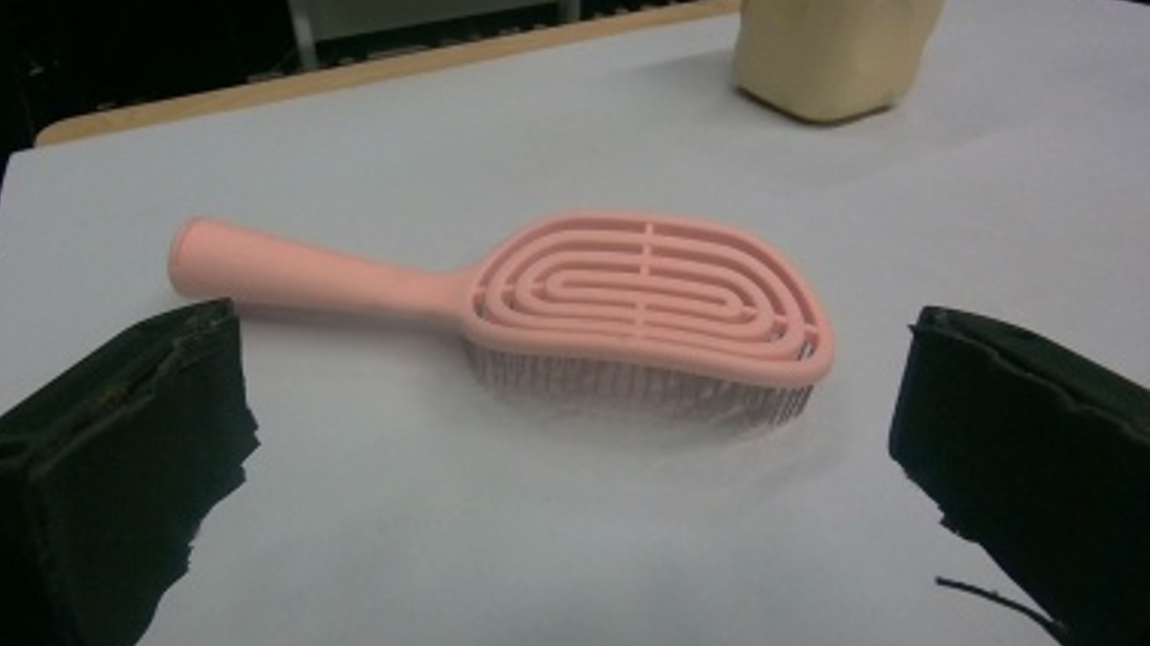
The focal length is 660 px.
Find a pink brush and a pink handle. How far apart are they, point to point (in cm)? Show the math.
Pink brush: pixel (650, 310), depth ≈ 19.7 cm
Pink handle: pixel (241, 265), depth ≈ 23.2 cm
Gap in the image plane ≈ 13.8 cm
Depth gap = 23.2 − 19.7 = 3.5 cm
Distance = √(gap in the image plane² + depth gap²) = √(13.8² + 3.5²) = 14.2 cm
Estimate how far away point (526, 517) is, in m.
0.18
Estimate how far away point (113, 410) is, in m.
0.07
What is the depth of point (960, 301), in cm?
25.0
